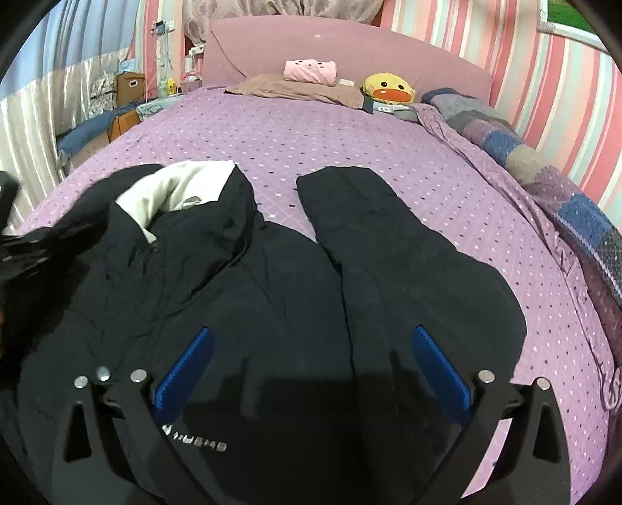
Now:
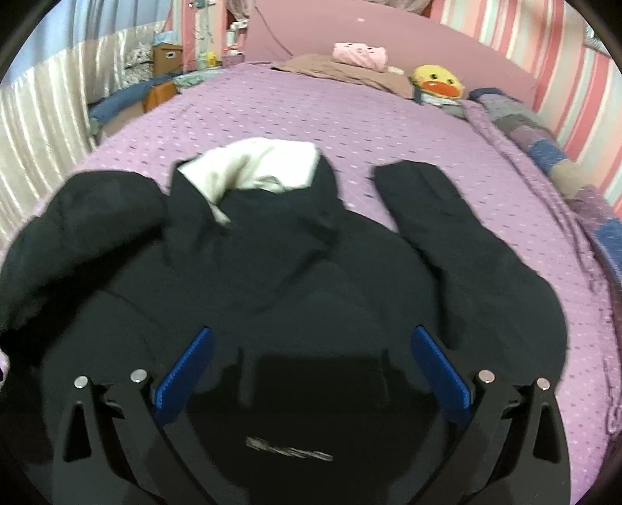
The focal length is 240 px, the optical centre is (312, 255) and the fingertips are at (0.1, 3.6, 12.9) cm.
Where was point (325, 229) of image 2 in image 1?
[229, 239]
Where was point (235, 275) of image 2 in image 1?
[156, 286]
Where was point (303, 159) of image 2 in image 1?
[221, 177]
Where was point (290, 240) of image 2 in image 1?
[197, 251]
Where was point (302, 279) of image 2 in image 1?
[209, 286]
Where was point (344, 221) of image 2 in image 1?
[257, 231]
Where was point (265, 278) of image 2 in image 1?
[177, 287]
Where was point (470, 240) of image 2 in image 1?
[396, 236]
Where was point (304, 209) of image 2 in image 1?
[209, 221]
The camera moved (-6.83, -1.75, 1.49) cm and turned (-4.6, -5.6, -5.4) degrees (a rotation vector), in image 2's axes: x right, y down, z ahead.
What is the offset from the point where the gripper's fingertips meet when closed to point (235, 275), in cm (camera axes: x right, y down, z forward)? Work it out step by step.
Same point in image 1: (156, 286)
Lens distortion: too large to triangulate
Estimated depth: about 19.6 cm
Right of the camera: about -6.5 cm
Down from the camera: about 1.7 cm
From the fingertips = (right, down, depth) - fingertips = (-6.5, 1.7, 19.6) - (0.1, 3.6, 12.9) = (-6.6, -1.9, 6.7) cm
Between the fingers? no
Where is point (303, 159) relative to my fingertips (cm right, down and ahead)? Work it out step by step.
Same point in image 1: (221, 177)
Lens distortion: too large to triangulate
Estimated depth: about 27.2 cm
Right of the camera: about -1.1 cm
Down from the camera: about -11.6 cm
From the fingertips = (right, down, depth) - fingertips = (-1.1, -11.6, 27.2) - (0.1, 3.6, 12.9) = (-1.2, -15.2, 14.3) cm
Between the fingers? no
